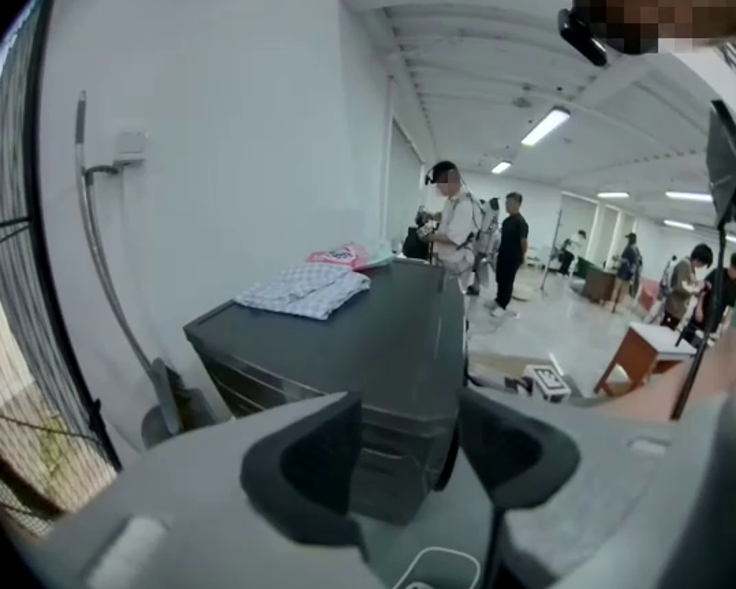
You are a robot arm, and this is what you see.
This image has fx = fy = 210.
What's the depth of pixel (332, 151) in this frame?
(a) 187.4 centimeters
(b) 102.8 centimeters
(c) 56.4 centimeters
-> (b)
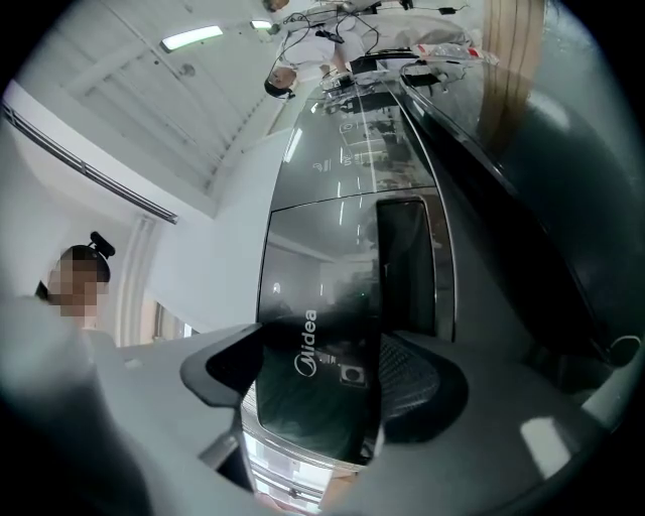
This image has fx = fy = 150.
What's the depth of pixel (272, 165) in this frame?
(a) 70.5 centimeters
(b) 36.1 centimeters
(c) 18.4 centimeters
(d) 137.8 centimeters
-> (d)
